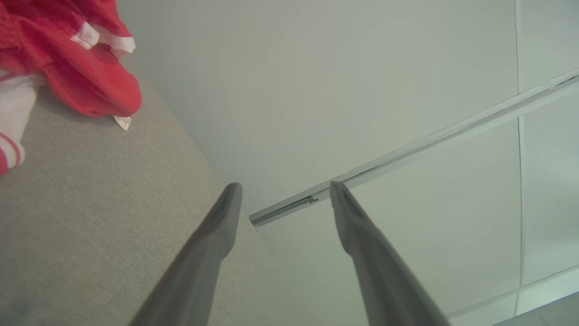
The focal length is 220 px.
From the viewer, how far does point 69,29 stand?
19.7 centimetres

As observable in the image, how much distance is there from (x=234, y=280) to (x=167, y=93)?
556 millimetres

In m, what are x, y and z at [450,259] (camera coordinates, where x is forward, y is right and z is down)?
(0.968, 0.716, 0.387)

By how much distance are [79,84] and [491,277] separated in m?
1.548

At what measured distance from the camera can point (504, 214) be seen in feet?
2.901

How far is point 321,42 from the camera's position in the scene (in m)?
0.598

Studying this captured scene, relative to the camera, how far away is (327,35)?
0.591 m

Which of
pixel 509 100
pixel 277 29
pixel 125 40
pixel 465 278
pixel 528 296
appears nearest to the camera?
pixel 125 40

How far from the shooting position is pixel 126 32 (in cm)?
23.8

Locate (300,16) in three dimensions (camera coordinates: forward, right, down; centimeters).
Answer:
(56.8, 2.8, -40.6)

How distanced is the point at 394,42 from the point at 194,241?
2.398 feet

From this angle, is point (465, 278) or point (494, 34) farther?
point (465, 278)

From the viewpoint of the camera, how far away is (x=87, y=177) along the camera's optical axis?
0.191m

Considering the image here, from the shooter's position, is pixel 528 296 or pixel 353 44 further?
pixel 528 296

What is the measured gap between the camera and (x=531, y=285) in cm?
109.5

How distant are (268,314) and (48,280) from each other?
1.045 feet

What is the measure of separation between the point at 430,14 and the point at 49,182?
824 mm

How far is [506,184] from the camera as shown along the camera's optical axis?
2.716ft

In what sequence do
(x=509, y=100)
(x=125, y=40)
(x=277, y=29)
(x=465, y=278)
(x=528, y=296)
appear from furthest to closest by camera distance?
(x=528, y=296)
(x=465, y=278)
(x=509, y=100)
(x=277, y=29)
(x=125, y=40)

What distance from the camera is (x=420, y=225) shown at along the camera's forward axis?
2.916ft

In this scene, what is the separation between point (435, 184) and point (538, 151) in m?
0.404

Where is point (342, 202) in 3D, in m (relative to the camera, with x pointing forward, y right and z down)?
(0.090, 0.021, 0.012)

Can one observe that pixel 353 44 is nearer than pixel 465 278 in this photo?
Yes
